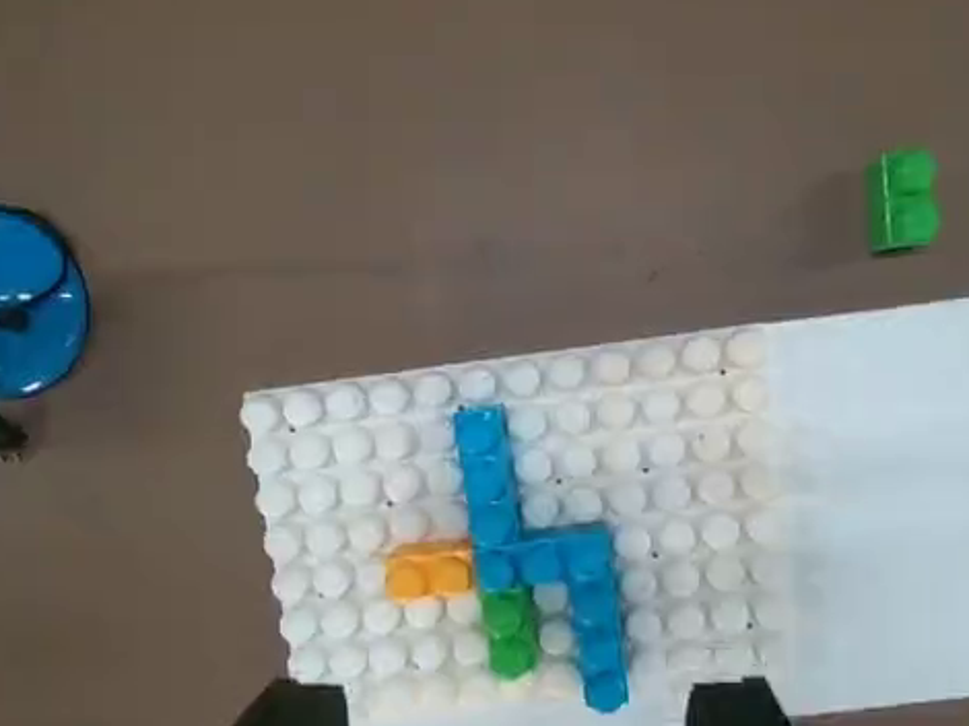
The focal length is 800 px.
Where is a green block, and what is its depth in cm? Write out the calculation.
Location: (904, 217)
Endpoints: (900, 151), (906, 247)
Size in pixels = √((906 - 900)² + (247 - 151)²) = 96 px
Actual size ≈ 6.3 cm
Distance from the camera = focal length · actual size / size in pixels = 800 · 6.3 / 96 = 52.5 cm
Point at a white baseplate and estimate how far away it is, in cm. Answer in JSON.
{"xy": [706, 444], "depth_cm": 56.1}
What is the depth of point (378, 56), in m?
0.57
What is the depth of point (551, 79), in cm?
56.8
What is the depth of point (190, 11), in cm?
56.8
